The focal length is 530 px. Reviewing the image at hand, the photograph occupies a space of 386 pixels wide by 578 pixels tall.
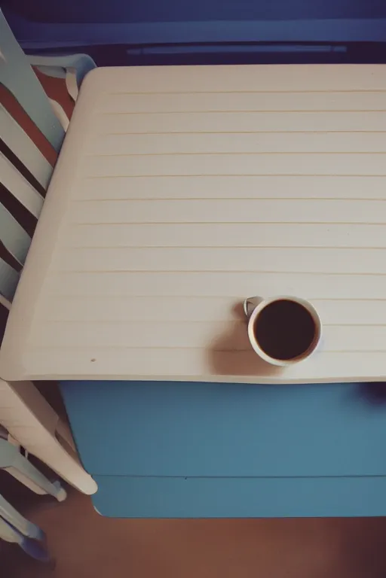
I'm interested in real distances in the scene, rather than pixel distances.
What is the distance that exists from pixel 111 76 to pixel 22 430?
1.73 feet

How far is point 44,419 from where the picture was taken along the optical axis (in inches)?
28.6

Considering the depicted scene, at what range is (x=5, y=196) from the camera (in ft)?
2.93

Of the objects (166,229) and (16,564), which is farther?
(16,564)

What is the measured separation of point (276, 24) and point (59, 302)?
0.56 metres

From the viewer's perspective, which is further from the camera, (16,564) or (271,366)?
(16,564)

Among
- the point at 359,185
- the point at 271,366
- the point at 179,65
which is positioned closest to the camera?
the point at 271,366

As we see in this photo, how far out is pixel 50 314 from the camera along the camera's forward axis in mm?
622

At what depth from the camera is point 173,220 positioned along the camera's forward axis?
2.19 ft

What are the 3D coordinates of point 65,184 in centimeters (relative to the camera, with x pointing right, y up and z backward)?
(-17, 14, -71)

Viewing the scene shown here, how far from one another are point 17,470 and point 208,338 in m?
0.51

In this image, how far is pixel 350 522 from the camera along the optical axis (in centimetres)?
115

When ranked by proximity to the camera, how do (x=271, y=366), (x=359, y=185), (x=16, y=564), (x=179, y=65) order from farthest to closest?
(x=16, y=564)
(x=179, y=65)
(x=359, y=185)
(x=271, y=366)

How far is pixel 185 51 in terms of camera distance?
88cm

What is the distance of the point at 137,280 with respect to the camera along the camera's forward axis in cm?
63

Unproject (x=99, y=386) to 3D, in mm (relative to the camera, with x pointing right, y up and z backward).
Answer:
(-111, -116, -628)

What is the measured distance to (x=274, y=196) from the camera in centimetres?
68

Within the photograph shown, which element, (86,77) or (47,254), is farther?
(86,77)

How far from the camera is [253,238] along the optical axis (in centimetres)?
65

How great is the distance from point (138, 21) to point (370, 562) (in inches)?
44.7

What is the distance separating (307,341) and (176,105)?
0.39 m

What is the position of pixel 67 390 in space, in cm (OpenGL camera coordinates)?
(-15, -12, -63)

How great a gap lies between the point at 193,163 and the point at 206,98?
0.38ft
